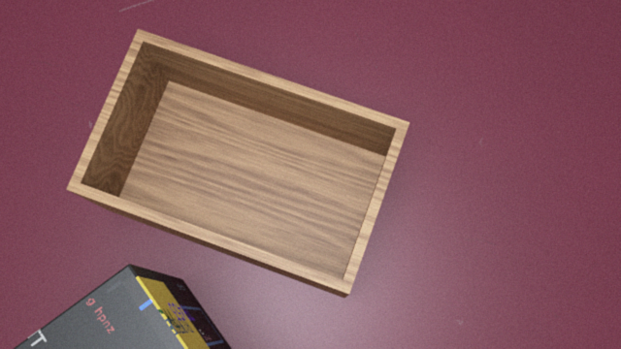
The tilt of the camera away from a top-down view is 12 deg.
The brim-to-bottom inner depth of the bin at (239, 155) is 52 millimetres.
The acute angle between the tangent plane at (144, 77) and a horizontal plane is 90 deg.
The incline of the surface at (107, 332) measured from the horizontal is 0 deg.
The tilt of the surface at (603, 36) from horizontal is 0 deg.
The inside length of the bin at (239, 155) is 117 millimetres.
